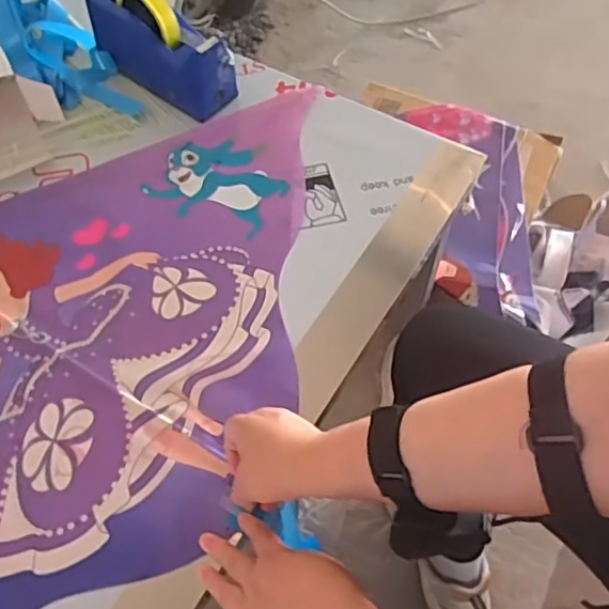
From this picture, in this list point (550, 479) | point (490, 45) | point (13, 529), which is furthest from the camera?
point (490, 45)

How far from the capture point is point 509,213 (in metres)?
1.11

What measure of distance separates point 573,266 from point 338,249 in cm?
65.6

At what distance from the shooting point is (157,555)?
21.50 inches

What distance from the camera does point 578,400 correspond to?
35.1 cm

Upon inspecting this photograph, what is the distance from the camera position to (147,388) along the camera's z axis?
620 mm

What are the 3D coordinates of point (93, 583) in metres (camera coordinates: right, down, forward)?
(-0.176, 0.232, 0.534)

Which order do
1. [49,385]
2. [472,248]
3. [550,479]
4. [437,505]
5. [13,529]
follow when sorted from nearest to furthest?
[550,479] < [437,505] < [13,529] < [49,385] < [472,248]

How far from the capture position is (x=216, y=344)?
2.108 ft

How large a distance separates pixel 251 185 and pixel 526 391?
18.01 inches

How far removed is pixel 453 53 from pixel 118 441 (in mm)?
1170

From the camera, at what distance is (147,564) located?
1.779ft

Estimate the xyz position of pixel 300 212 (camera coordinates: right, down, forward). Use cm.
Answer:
(-0.5, -10.5, 72.5)

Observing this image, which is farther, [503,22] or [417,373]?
[503,22]

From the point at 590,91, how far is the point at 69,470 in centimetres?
131.8

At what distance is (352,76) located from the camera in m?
1.45

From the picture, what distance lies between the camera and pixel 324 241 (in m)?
0.71

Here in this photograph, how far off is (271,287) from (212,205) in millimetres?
133

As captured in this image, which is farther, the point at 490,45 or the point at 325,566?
the point at 490,45

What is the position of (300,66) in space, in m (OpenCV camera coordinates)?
(-0.009, -0.546, 1.455)

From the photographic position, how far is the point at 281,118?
0.80 meters

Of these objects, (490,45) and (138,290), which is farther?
(490,45)

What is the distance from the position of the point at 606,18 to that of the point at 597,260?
0.71 meters
